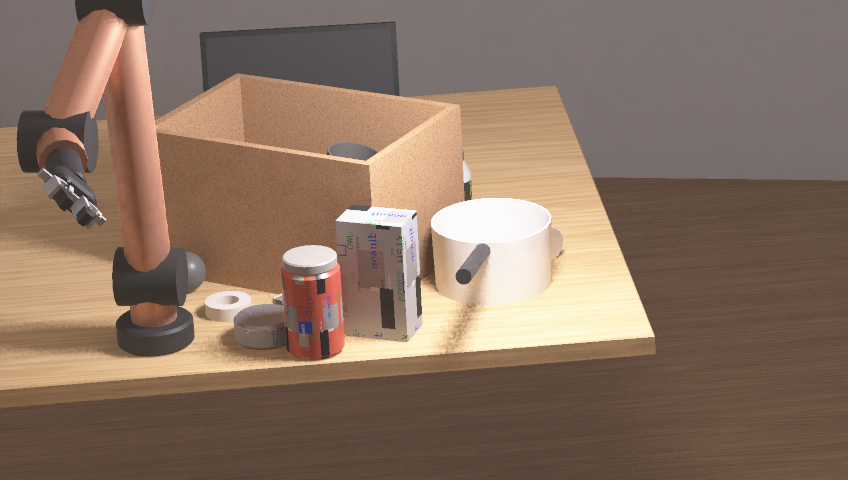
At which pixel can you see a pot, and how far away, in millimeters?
[492,251], 4191 millimeters

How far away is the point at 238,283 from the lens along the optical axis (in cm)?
432.6

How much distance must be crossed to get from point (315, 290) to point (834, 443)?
170.3 cm

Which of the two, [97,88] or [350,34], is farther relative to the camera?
[350,34]

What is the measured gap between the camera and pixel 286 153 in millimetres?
4200

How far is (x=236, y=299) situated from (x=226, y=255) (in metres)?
0.09

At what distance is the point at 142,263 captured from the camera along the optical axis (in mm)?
4084

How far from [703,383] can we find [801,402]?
0.660ft

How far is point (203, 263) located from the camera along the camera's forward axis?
4.31m

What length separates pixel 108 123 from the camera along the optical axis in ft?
13.12

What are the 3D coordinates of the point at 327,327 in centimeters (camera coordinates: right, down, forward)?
(-13.0, 11.8, 406.5)

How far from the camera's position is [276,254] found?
4.27 meters

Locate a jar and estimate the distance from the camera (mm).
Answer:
(312, 302), 4045 mm

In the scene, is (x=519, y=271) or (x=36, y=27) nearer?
(x=519, y=271)

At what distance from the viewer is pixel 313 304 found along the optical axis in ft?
13.28

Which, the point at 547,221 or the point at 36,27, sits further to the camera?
the point at 36,27

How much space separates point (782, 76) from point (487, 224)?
2359mm

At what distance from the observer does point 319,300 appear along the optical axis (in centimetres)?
404.6

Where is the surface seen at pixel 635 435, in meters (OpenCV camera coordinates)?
(0.387, 0.357, 5.532)
